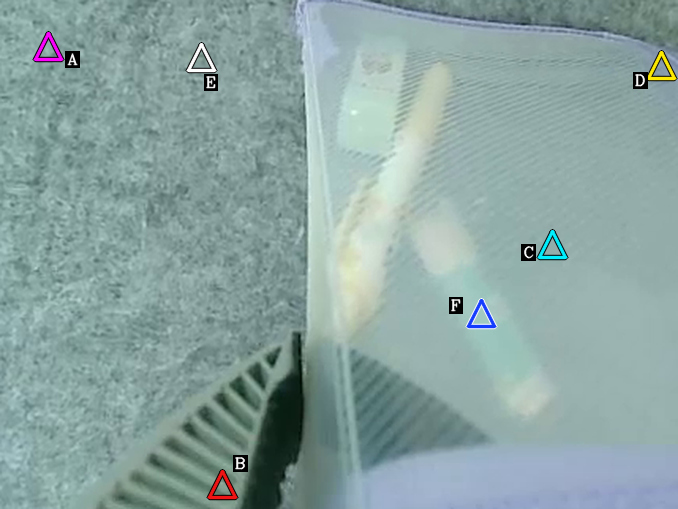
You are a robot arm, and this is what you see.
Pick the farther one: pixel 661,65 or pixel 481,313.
pixel 661,65
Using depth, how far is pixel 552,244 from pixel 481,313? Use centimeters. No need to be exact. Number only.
3
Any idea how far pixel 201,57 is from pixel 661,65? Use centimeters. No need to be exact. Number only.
15
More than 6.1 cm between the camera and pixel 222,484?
Yes
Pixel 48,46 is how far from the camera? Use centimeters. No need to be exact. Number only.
24
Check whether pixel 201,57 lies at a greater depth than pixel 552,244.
Yes
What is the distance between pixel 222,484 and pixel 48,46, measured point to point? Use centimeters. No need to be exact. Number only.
20
